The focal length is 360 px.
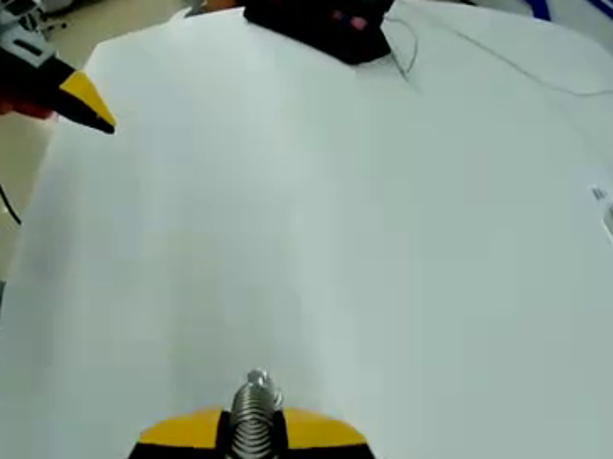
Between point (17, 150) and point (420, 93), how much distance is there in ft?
6.934

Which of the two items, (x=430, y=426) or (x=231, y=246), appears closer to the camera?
(x=430, y=426)

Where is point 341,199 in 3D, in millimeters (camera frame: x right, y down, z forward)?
(27, -24, 275)

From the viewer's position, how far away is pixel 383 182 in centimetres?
28.5

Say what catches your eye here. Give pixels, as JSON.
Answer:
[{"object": "spring", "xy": [251, 417]}]

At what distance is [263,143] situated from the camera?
310 millimetres

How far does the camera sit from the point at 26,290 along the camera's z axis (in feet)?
0.731

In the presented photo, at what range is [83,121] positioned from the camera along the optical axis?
18.0 centimetres

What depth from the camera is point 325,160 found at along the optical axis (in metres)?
0.298

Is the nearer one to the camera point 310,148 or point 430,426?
point 430,426

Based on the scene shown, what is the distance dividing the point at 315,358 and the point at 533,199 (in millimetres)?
243

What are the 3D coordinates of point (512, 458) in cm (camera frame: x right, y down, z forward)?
(14.1, 14.2, 16.4)

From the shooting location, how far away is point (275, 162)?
11.70 inches

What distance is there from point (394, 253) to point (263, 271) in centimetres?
9.4

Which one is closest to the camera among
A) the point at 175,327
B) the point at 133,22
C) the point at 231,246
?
the point at 175,327

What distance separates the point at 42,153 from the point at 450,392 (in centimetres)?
199.5

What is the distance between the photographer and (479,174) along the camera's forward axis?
0.965 ft

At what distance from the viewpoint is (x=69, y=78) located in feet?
0.550
